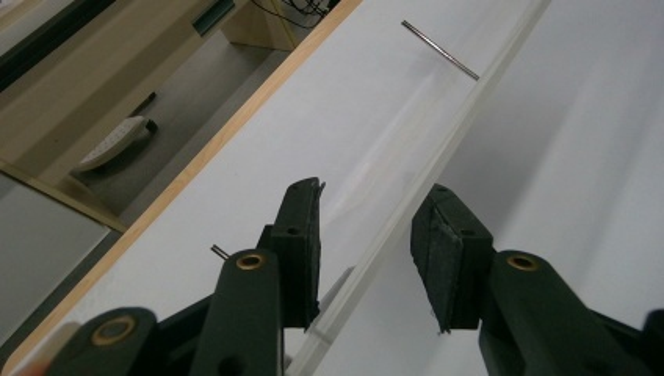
the spot at (627, 60) depth (from camera) ... 30.3 cm
the spot at (254, 130) depth (from camera) ... 44.1 cm
the spot at (346, 350) depth (from camera) ... 25.1 cm
